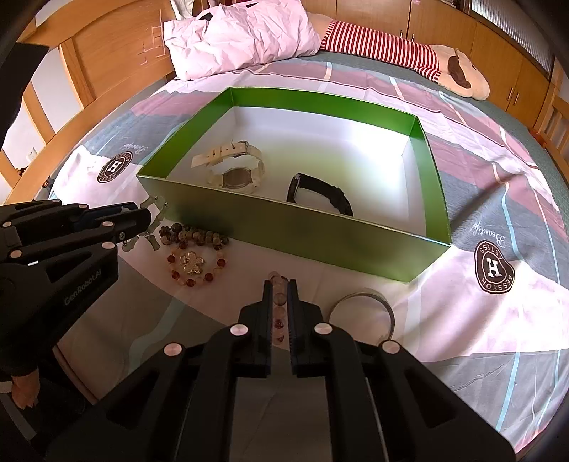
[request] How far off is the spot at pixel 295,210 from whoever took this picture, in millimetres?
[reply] 142 millimetres
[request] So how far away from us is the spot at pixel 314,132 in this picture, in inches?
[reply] 11.6 inches
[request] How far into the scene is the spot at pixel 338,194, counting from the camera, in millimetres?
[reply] 212 millimetres
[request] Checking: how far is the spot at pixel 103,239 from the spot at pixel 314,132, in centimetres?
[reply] 29.3 centimetres
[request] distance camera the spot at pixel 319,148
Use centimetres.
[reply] 28.2 centimetres
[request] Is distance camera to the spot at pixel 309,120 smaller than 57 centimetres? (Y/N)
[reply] Y
